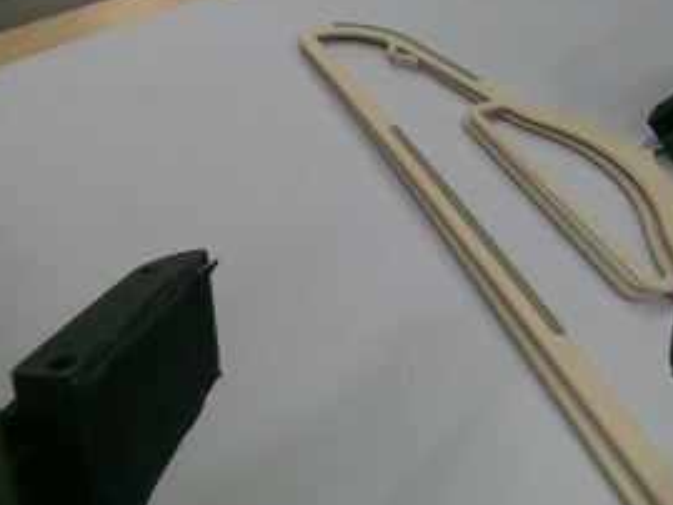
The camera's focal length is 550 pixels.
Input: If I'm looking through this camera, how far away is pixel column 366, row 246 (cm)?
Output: 25.9
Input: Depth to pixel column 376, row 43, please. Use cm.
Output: 38.6
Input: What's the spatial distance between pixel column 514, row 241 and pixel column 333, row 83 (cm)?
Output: 16.2
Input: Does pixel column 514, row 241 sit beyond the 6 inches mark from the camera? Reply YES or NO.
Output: YES.
